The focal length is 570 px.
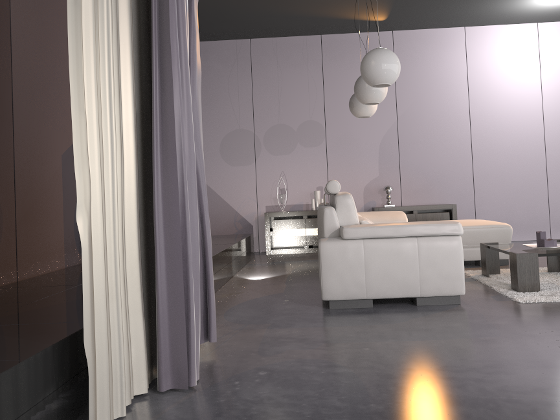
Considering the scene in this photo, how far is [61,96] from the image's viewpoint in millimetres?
4295

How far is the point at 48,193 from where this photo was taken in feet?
13.3

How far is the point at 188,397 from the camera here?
88.2 inches

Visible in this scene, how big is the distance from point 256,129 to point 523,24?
398 centimetres

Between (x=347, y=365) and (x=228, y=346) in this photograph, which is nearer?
(x=347, y=365)

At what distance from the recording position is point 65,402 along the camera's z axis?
2.00m

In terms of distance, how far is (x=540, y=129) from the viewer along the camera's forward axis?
25.3 ft

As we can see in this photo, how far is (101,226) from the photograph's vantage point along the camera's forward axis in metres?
1.92

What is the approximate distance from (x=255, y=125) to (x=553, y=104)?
413cm

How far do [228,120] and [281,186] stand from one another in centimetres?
119

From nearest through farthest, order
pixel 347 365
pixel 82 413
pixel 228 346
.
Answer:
pixel 82 413
pixel 347 365
pixel 228 346

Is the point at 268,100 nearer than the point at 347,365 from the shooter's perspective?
No

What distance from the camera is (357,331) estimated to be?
123 inches

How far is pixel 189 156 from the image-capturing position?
7.99 feet

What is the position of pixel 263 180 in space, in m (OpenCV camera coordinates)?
(-0.23, -0.42, 8.00)

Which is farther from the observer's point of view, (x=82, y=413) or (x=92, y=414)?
(x=82, y=413)

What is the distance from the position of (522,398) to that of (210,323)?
143cm

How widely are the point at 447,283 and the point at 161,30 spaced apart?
2426 mm

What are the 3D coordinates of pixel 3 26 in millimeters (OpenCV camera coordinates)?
(-1697, -1130, 3518)

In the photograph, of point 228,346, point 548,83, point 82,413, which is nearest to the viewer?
point 82,413

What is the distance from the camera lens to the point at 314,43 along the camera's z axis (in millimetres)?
7907

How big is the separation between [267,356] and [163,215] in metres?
0.91

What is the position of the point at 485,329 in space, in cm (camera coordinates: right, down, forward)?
(109, 63, 304)
